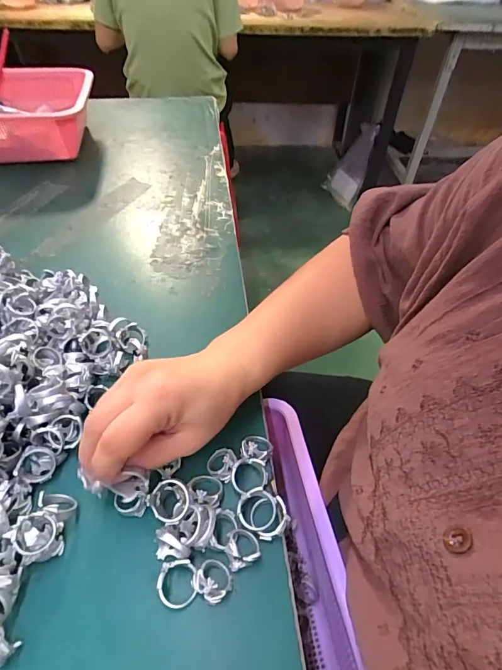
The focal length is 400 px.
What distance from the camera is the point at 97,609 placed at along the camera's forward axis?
237mm

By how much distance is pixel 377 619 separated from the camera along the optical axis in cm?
22.8

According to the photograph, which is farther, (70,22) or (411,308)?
(70,22)

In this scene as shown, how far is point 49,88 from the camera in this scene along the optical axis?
0.713 m

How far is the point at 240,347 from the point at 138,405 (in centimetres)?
9.1

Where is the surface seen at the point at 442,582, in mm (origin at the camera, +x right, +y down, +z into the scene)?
(86, 111, 179)

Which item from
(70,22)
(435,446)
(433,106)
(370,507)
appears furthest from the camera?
(433,106)

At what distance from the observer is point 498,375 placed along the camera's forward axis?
0.189 metres

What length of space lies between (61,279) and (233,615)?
1.039ft

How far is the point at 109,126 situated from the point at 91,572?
28.44 inches

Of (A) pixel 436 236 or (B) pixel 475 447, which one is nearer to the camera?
(B) pixel 475 447

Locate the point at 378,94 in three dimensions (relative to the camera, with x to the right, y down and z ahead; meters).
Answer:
(0.625, -1.177, 1.950)

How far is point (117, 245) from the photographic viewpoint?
1.613 ft

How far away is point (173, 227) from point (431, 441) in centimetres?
41.1

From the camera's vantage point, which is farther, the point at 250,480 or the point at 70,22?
the point at 70,22

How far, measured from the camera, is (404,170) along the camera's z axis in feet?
6.600

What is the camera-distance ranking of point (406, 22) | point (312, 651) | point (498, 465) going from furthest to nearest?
1. point (406, 22)
2. point (312, 651)
3. point (498, 465)

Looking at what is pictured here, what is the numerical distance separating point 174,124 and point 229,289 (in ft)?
1.580

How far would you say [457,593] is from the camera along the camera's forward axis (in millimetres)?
172

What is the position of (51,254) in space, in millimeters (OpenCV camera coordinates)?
(-238, -96, 474)

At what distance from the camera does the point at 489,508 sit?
0.578ft

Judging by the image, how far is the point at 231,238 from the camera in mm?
496

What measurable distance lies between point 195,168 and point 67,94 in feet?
1.085
